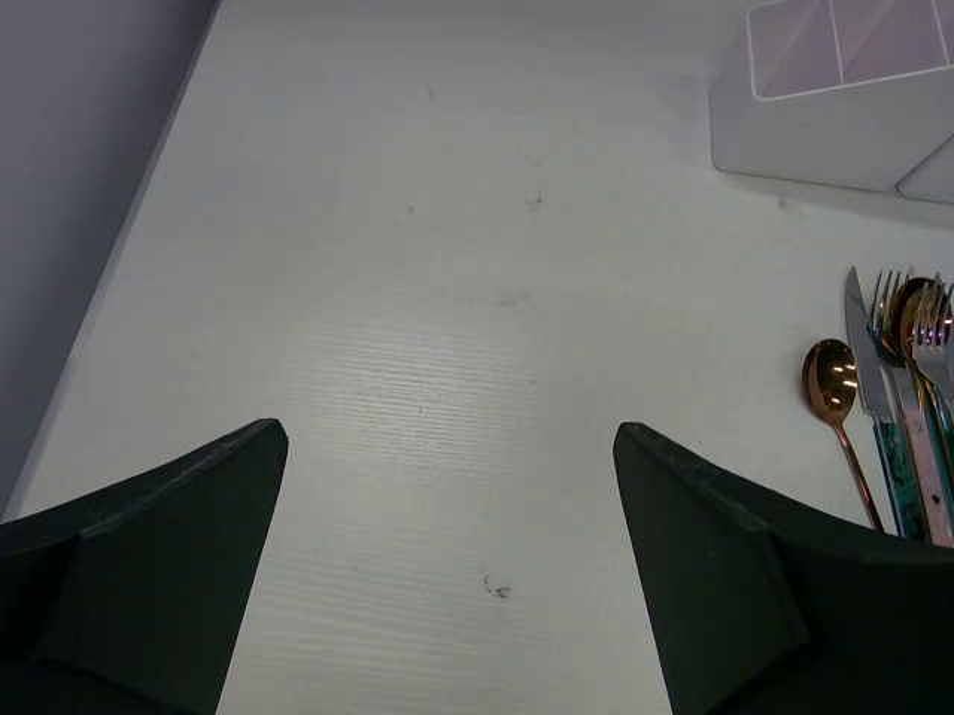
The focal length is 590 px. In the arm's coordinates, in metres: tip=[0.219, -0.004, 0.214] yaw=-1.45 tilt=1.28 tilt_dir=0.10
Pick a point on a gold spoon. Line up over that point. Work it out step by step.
Gold spoon: at (829, 376)
Going straight down, the gripper lands at: (443, 531)
Gap right in the picture: about 0.241 m
Gap up in the picture: about 0.093 m
Picture right, in the arm's axes = (cos(yaw), sin(yaw)) = (cos(-1.45), sin(-1.45)) = (0.121, -0.993)
Picture up, in the arm's axes = (-sin(yaw), cos(yaw)) = (0.993, 0.121)
Move = gap right * picture right + gap up * picture up = 0.241 * (0.121, -0.993) + 0.093 * (0.993, 0.121) = (0.122, -0.228) m
Target = tip + move = (0.219, -0.004) + (0.122, -0.228) = (0.341, -0.232) m
Distance to move = sqrt(0.122^2 + (-0.228)^2) = 0.259 m
Already lined up (within 0.02 m)? 0.259 >= 0.02, so no
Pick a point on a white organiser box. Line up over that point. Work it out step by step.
White organiser box: at (832, 90)
Going straight down, the gripper lands at: (443, 531)
Gap right in the picture: about 0.245 m
Gap up in the picture: about 0.264 m
Picture right, in the arm's axes = (cos(yaw), sin(yaw)) = (cos(-1.45), sin(-1.45)) = (0.121, -0.993)
Picture up, in the arm's axes = (-sin(yaw), cos(yaw)) = (0.993, 0.121)
Move = gap right * picture right + gap up * picture up = 0.245 * (0.121, -0.993) + 0.264 * (0.993, 0.121) = (0.292, -0.211) m
Target = tip + move = (0.219, -0.004) + (0.292, -0.211) = (0.511, -0.215) m
Distance to move = sqrt(0.292^2 + (-0.211)^2) = 0.360 m
Already lined up (within 0.02 m)? 0.360 >= 0.02, so no
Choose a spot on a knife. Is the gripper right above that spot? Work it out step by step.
Knife: at (889, 432)
Going straight down, the gripper lands at: (443, 531)
Gap right in the picture: about 0.284 m
Gap up in the picture: about 0.061 m
Picture right, in the arm's axes = (cos(yaw), sin(yaw)) = (cos(-1.45), sin(-1.45)) = (0.121, -0.993)
Picture up, in the arm's axes = (-sin(yaw), cos(yaw)) = (0.993, 0.121)
Move = gap right * picture right + gap up * picture up = 0.284 * (0.121, -0.993) + 0.061 * (0.993, 0.121) = (0.095, -0.275) m
Target = tip + move = (0.219, -0.004) + (0.095, -0.275) = (0.314, -0.279) m
Distance to move = sqrt(0.095^2 + (-0.275)^2) = 0.291 m
Lined up (within 0.02 m)? 0.291 >= 0.02, so no
